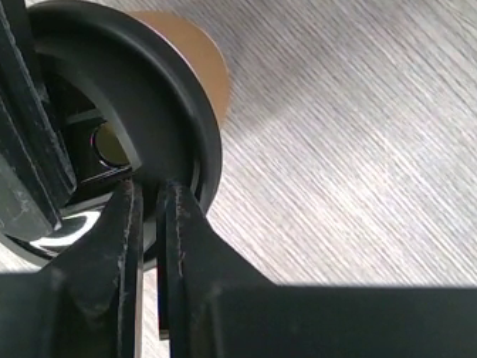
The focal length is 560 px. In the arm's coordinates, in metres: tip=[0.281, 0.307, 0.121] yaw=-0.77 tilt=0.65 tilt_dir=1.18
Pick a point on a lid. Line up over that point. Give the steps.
Lid: at (138, 84)
Going straight down, the gripper lands at: (219, 119)
Offset right in the image ≈ -0.006 m
Offset up in the image ≈ 0.030 m
Image right, in the arm's axes = (cos(yaw), sin(yaw)) = (cos(-0.77), sin(-0.77)) = (0.718, -0.696)
Image up, in the arm's axes = (-sin(yaw), cos(yaw)) = (0.696, 0.718)
Move = offset right * image right + offset up * image up = -0.006 * (0.718, -0.696) + 0.030 * (0.696, 0.718) = (0.017, 0.026) m
Target = tip + move = (0.281, 0.307) + (0.017, 0.026) = (0.298, 0.333) m
Distance to move = sqrt(0.017^2 + 0.026^2) = 0.031 m
Already lined up (within 0.02 m)? 0.031 >= 0.02, so no
